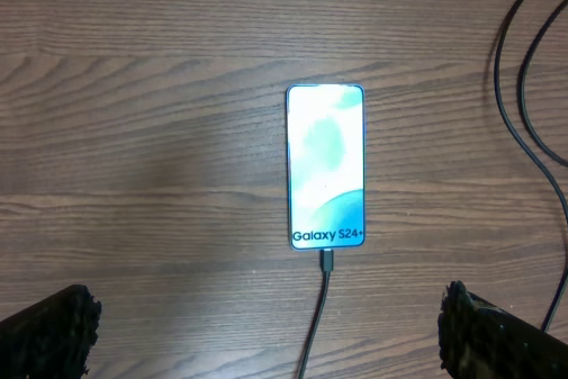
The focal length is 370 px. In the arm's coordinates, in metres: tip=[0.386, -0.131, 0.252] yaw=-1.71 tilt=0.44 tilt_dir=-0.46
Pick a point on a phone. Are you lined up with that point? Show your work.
Phone: at (325, 105)
Where the gripper would land: (231, 202)
Gap right in the image ≈ 0.087 m
Gap up in the image ≈ 0.093 m
Image right, in the arm's axes = (cos(yaw), sin(yaw)) = (cos(-1.71), sin(-1.71)) = (-0.139, -0.990)
Image up, in the arm's axes = (-sin(yaw), cos(yaw)) = (0.990, -0.139)
Move = gap right × image right + gap up × image up = 0.087 × (-0.139, -0.990) + 0.093 × (0.990, -0.139) = (0.080, -0.099) m
Goal = tip + move = (0.386, -0.131) + (0.080, -0.099) = (0.466, -0.230) m
Distance to move = √(0.080² + (-0.099)²) = 0.127 m
Lined up (within 0.02 m)? 0.127 ≥ 0.02, so no
